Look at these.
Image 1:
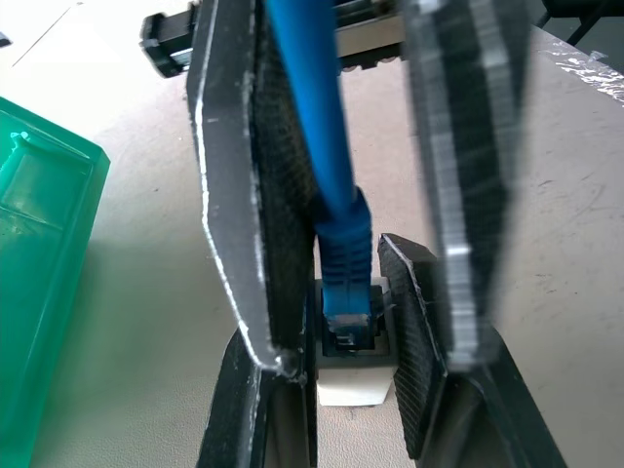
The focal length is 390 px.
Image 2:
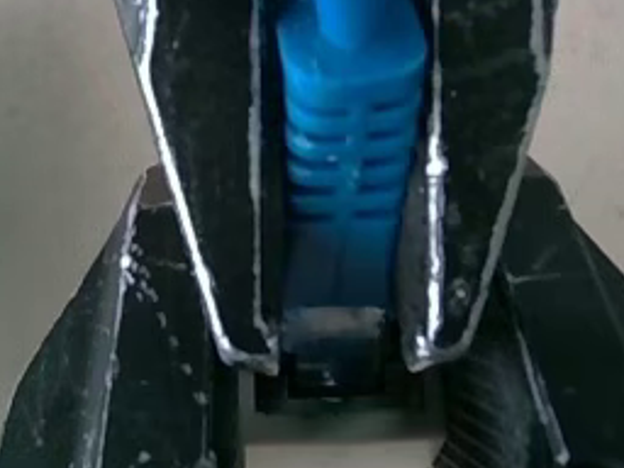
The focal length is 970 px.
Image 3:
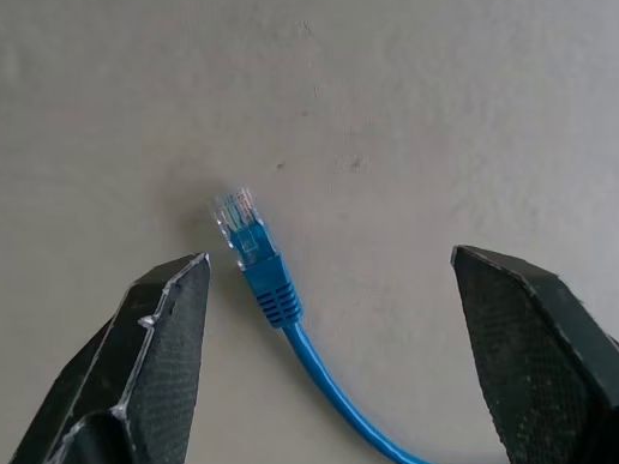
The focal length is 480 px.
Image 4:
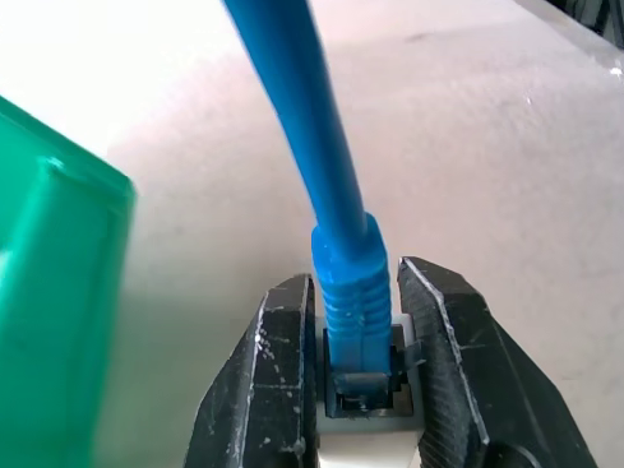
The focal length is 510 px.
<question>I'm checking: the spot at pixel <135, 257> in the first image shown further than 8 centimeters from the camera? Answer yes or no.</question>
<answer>Yes</answer>
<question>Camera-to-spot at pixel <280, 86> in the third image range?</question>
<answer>It's roughly 13.4 centimeters from the lens.</answer>
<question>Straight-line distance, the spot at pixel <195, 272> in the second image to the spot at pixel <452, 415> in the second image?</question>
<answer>I'd say 2.6 centimeters.</answer>
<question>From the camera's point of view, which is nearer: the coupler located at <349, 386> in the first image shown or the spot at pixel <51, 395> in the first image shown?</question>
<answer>It's the coupler located at <349, 386> in the first image shown.</answer>
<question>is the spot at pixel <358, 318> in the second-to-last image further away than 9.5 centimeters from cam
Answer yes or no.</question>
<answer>Yes</answer>
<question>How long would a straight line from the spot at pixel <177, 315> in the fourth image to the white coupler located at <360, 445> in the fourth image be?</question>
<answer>About 9.4 centimeters, straight-line.</answer>
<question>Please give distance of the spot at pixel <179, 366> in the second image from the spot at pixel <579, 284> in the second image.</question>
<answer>2.9 centimeters</answer>
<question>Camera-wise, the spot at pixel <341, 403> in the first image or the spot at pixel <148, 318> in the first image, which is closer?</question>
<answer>That's the spot at pixel <341, 403> in the first image.</answer>
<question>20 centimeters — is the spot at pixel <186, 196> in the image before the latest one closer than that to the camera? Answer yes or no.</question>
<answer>Yes</answer>
